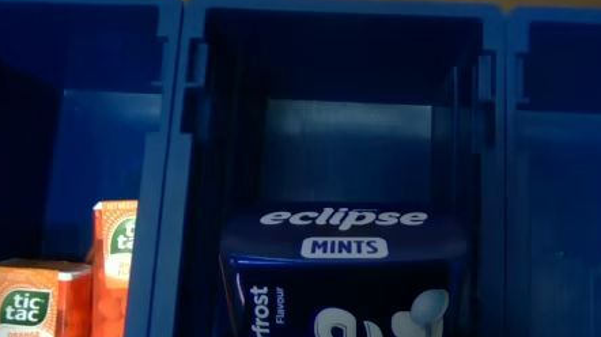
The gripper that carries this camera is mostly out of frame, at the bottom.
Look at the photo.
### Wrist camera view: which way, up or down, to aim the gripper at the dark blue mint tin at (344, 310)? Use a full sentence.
To point straight at the dark blue mint tin at (344, 310), the robot's hand shifts in its camera picture up.

